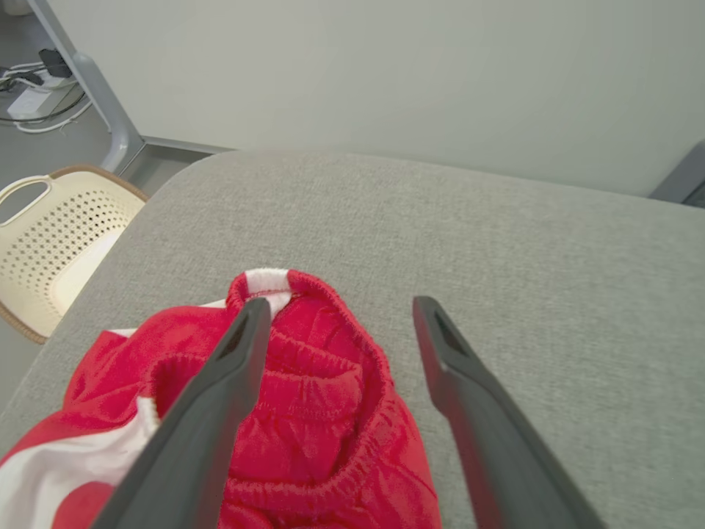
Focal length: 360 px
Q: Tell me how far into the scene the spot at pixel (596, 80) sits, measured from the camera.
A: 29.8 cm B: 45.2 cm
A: B
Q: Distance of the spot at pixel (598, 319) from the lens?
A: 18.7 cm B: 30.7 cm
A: A
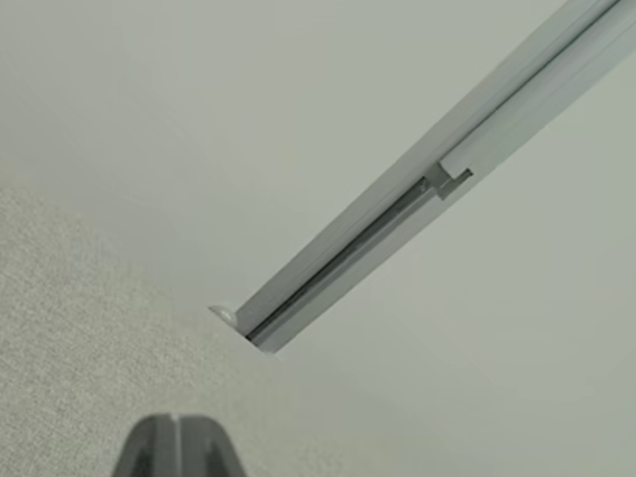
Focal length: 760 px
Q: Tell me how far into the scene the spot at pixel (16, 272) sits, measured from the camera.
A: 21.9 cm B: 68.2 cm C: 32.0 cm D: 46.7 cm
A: C
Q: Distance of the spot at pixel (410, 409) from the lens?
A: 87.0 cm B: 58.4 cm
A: A
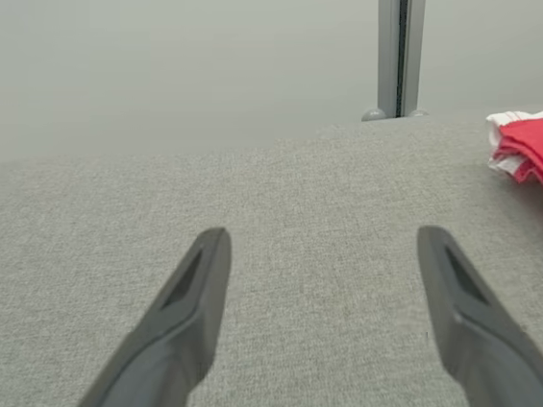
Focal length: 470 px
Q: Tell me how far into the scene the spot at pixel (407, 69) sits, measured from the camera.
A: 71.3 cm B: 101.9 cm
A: A
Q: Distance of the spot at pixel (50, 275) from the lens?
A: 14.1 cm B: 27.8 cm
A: B
